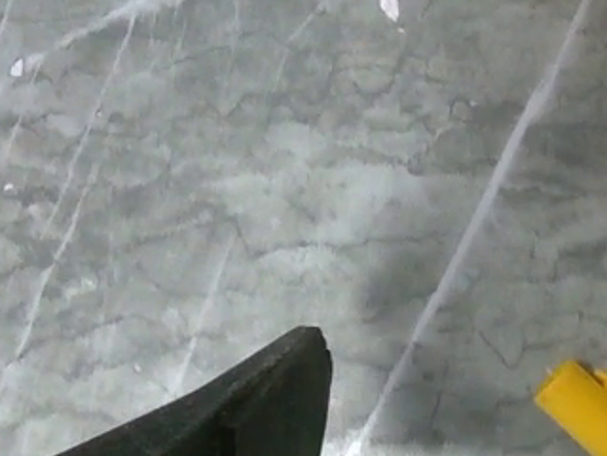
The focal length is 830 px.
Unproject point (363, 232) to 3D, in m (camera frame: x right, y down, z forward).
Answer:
(0.012, 0.001, 0.168)

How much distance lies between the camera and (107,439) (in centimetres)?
10.5

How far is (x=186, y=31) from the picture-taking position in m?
0.176

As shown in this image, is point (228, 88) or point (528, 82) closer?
point (528, 82)

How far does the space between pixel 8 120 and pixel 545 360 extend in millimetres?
121

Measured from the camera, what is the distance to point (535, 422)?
0.159 m

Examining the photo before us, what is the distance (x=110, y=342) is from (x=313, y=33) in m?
0.078

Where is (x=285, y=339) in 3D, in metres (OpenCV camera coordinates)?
(-0.003, 0.019, 0.149)

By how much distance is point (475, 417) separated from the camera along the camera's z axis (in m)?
0.163

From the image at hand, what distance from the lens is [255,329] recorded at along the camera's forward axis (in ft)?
0.583

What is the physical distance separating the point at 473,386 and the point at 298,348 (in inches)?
1.66

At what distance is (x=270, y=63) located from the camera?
6.73 inches

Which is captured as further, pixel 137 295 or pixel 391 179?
pixel 137 295

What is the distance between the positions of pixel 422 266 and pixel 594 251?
0.035m

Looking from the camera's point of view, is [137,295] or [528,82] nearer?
[528,82]

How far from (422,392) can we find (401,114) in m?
0.056

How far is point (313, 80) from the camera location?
0.168 metres

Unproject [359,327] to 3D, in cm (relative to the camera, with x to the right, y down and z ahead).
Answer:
(1.2, 2.0, 17.0)

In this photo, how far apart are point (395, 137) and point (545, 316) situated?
0.046 m

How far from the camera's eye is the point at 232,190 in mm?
176

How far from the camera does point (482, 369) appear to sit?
16.2 centimetres
